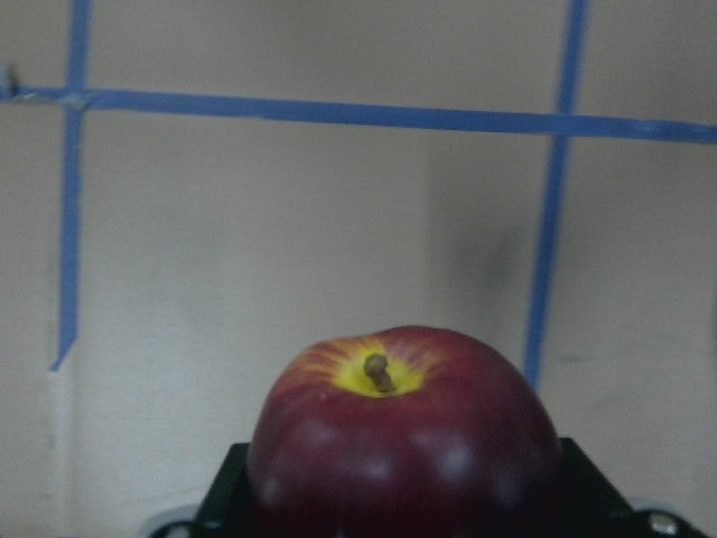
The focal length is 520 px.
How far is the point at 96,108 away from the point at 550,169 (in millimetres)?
247

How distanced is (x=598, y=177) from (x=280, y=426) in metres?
0.231

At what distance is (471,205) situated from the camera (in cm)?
28.6

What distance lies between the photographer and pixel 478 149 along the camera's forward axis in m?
0.282

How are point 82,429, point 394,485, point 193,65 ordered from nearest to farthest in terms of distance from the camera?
point 394,485
point 193,65
point 82,429

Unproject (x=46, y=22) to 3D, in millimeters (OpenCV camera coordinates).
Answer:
(-166, -130, 273)

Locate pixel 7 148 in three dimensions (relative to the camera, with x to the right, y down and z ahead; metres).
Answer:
(-0.192, -0.065, 0.281)

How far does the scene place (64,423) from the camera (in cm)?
30.1

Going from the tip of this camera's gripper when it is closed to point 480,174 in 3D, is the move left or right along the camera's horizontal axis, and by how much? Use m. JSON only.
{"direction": "right", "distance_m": 0.053}

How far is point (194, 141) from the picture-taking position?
281 millimetres

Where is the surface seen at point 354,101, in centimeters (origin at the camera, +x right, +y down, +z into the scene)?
(-0.3, -9.0, 27.9)

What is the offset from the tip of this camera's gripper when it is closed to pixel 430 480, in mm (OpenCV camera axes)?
(5, -7, -34)

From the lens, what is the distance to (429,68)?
10.93 inches

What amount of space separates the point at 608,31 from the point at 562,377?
0.622 ft

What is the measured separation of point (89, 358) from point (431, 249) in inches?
8.01

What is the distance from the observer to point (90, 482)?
1.002ft

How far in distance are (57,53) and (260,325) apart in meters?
0.181

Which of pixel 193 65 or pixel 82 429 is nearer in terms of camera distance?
pixel 193 65

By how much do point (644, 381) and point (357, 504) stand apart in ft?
0.812

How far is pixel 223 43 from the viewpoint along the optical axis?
27.5 centimetres

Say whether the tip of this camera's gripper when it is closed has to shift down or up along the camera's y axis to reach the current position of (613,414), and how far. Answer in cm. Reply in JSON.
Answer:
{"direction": "down", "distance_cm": 2.6}

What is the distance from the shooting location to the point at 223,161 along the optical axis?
282mm

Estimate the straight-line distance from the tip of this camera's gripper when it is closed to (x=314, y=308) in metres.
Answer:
0.142

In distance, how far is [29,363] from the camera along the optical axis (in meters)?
0.296

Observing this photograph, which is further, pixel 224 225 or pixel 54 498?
pixel 54 498

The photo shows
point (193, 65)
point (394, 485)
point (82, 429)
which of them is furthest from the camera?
point (82, 429)

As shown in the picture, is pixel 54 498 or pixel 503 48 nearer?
pixel 503 48
